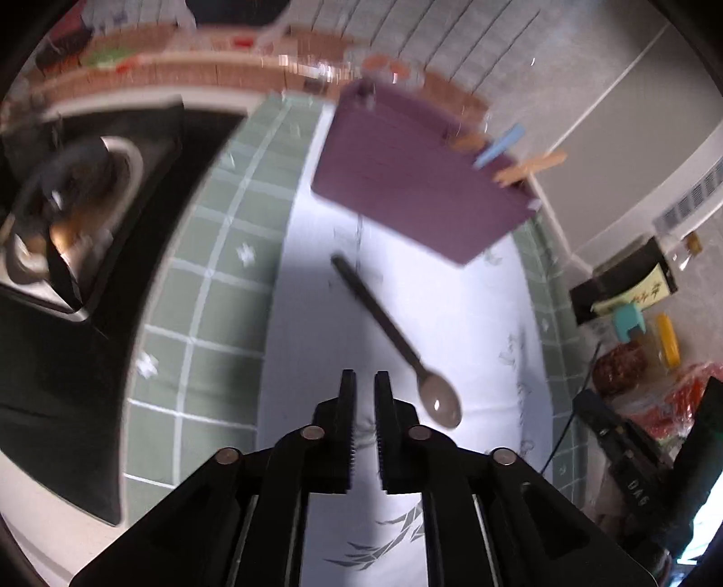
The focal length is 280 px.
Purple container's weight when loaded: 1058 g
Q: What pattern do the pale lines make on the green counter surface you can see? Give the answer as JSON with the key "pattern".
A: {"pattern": "grid of square tiles"}
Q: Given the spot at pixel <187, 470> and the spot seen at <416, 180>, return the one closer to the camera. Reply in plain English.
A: The spot at pixel <187, 470> is nearer.
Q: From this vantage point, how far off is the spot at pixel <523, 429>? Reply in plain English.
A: Maybe 22.4 cm.
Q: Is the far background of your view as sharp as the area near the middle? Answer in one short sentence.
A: No, the far background looks blurrier than the middle.
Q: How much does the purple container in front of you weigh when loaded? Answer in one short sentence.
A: The purple container weighs 1058 g when loaded.
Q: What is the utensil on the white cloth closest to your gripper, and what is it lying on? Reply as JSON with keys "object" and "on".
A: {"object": "spoon", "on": "white cloth"}
